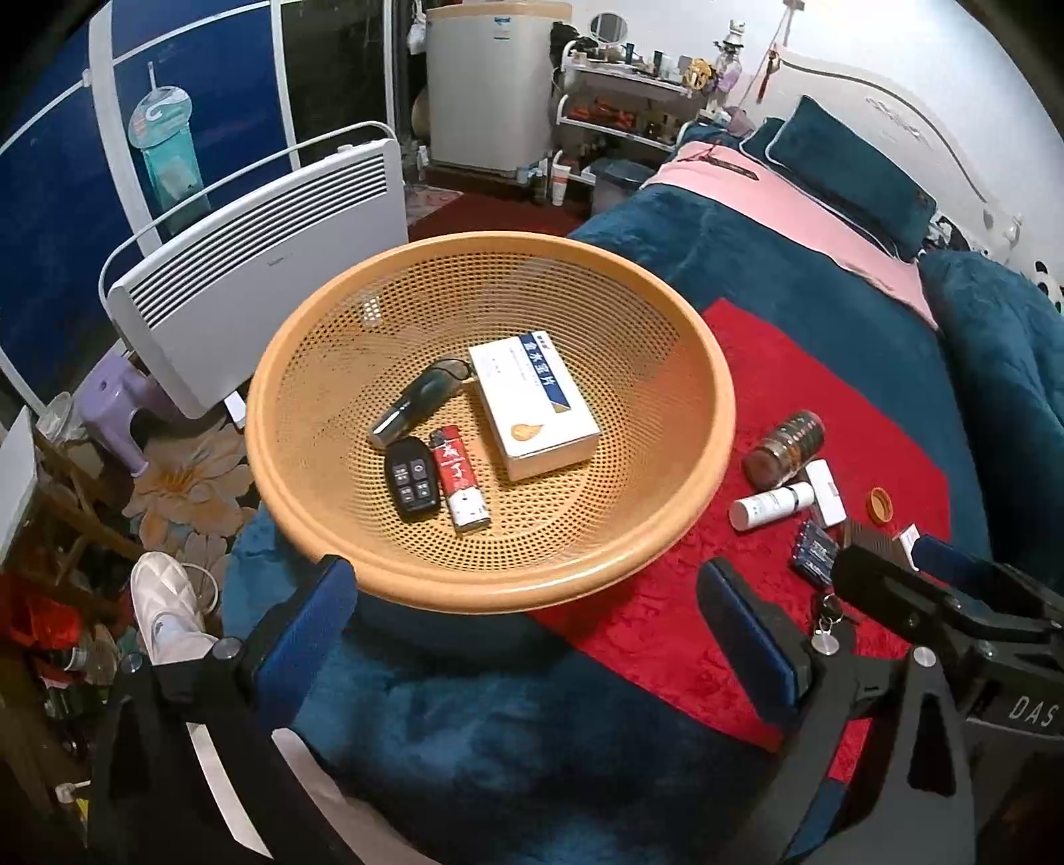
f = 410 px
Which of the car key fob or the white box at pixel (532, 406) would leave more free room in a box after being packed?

the car key fob

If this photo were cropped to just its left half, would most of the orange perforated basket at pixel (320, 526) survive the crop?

yes

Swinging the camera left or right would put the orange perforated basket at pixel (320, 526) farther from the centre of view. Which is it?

right

